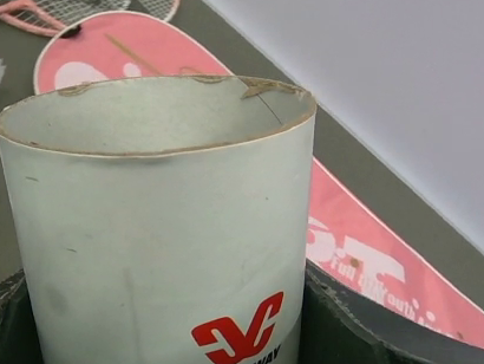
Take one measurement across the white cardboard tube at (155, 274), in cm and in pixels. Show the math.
True size: about 5.8 cm
Edge pixels: (25, 274), (303, 274)
Size in pixels = 303 - 25 = 278 px
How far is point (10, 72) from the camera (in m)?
0.487
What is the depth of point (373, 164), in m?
0.667
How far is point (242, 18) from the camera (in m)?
0.718
